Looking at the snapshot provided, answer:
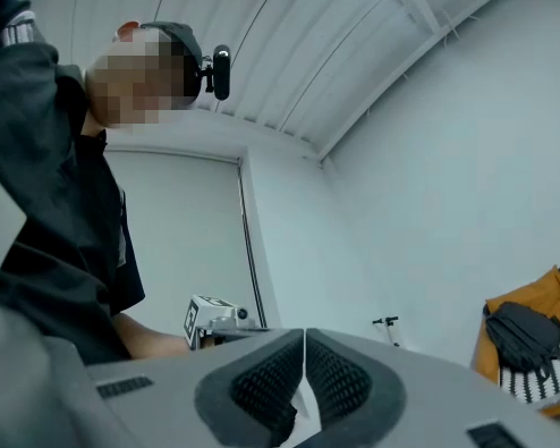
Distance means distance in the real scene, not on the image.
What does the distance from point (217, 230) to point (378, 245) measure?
1378 millimetres

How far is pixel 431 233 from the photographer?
3.320 feet

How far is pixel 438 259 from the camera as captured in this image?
0.942 metres

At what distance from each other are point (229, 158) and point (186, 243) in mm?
949

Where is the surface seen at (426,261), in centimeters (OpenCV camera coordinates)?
(113.1, 26.5, 101.4)

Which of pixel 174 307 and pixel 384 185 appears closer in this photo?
pixel 174 307

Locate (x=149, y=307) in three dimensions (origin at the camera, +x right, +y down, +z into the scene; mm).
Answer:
(-741, 436, 771)

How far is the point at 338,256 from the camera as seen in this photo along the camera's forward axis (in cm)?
134.4

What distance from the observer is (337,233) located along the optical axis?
150.6 cm

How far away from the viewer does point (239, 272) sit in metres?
1.136

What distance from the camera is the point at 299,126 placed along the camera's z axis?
1.791m

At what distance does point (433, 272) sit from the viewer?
0.956 m

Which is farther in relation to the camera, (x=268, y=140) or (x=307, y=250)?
(x=268, y=140)

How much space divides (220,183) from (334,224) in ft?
3.596

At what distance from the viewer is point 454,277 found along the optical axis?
0.817m

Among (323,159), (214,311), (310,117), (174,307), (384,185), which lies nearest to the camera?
(214,311)

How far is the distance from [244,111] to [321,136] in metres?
0.924

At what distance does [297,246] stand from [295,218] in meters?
0.253

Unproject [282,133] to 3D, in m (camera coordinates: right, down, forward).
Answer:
(0.014, -1.006, 1.812)

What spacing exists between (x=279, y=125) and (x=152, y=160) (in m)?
1.258

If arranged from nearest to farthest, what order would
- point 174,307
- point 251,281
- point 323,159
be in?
point 174,307 < point 251,281 < point 323,159

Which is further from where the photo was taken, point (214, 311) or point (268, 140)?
point (268, 140)

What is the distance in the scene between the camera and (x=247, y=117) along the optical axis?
5.203 ft
